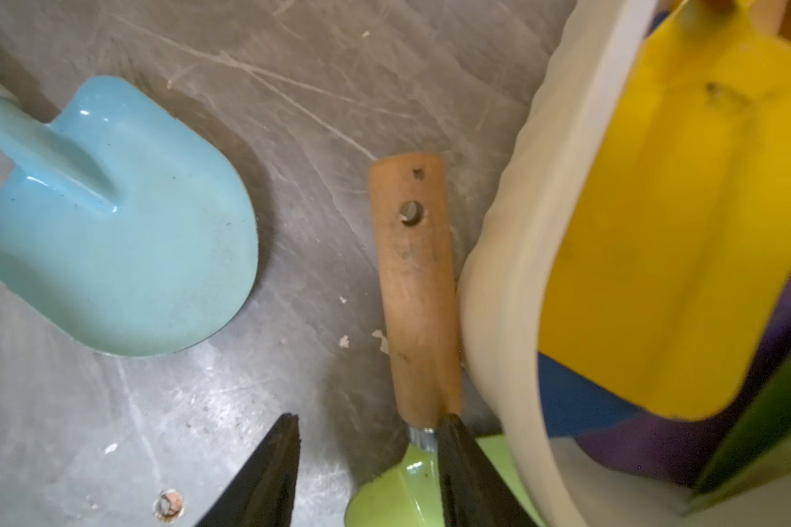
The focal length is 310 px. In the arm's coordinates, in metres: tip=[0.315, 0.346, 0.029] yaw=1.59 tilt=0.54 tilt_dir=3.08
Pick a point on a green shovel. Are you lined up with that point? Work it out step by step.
Green shovel: at (419, 289)
Where the gripper would land: (362, 403)
Offset right in the picture ≈ 0.015 m
Offset up in the picture ≈ 0.041 m
Picture right, in the arm's axes = (cos(yaw), sin(yaw)) = (cos(1.59), sin(1.59)) = (-0.019, 1.000)
Picture up, in the arm's axes = (-sin(yaw), cos(yaw)) = (-1.000, -0.019)
Move = offset right × picture right + offset up × picture up = 0.015 × (-0.019, 1.000) + 0.041 × (-1.000, -0.019) = (-0.041, 0.014) m
Goal = tip + move = (0.315, 0.346) + (-0.041, 0.014) = (0.274, 0.360) m
Length of the move = √((-0.041)² + 0.014²) = 0.043 m
Lined up (within 0.02 m)? 0.043 ≥ 0.02, so no
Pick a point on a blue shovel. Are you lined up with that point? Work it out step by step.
Blue shovel: at (117, 246)
Where the gripper would land: (362, 403)
Offset right in the picture ≈ -0.090 m
Offset up in the picture ≈ 0.054 m
Picture right, in the arm's axes = (cos(yaw), sin(yaw)) = (cos(1.59), sin(1.59)) = (-0.019, 1.000)
Picture up, in the arm's axes = (-sin(yaw), cos(yaw)) = (-1.000, -0.019)
Move = offset right × picture right + offset up × picture up = -0.090 × (-0.019, 1.000) + 0.054 × (-1.000, -0.019) = (-0.052, -0.091) m
Goal = tip + move = (0.315, 0.346) + (-0.052, -0.091) = (0.263, 0.255) m
Length of the move = √((-0.052)² + (-0.091)²) = 0.105 m
Lined up (within 0.02 m)? 0.105 ≥ 0.02, so no
